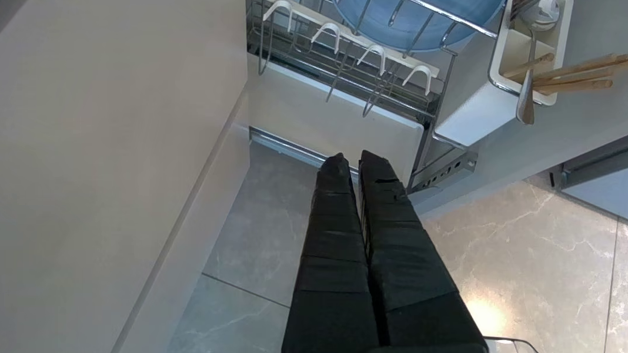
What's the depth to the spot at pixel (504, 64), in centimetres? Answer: 43.1 centimetres.
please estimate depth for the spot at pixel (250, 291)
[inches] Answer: 30.5 inches.
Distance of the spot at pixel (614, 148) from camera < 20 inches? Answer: No.
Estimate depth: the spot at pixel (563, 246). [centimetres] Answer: 89.9 centimetres.
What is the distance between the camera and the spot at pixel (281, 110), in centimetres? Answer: 76.6 centimetres.
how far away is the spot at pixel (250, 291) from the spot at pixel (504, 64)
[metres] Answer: 0.605 metres.
